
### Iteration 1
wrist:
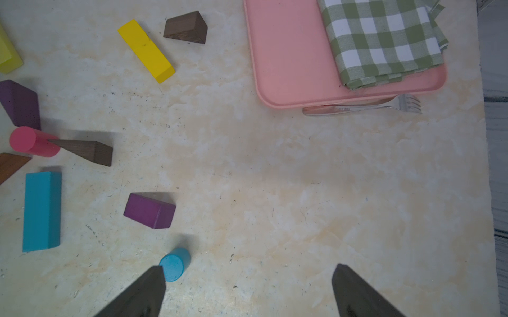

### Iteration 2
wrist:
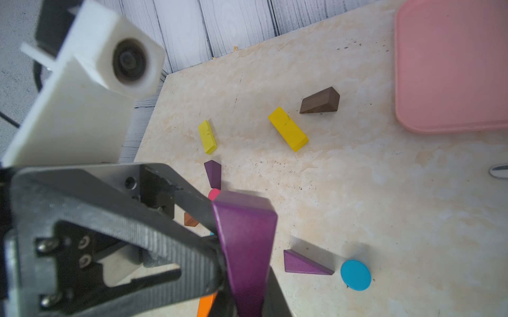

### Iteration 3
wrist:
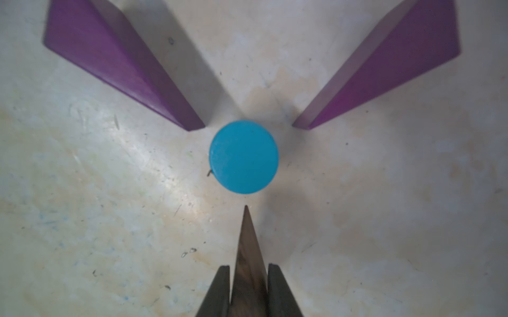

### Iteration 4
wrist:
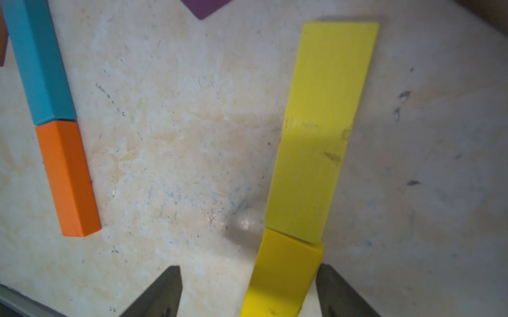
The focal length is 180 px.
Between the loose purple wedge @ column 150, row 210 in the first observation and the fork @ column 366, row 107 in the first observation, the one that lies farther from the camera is the fork.
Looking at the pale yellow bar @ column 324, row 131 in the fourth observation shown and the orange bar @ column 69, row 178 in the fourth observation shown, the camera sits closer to the pale yellow bar.
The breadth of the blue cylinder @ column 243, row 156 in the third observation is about 1.1 inches.
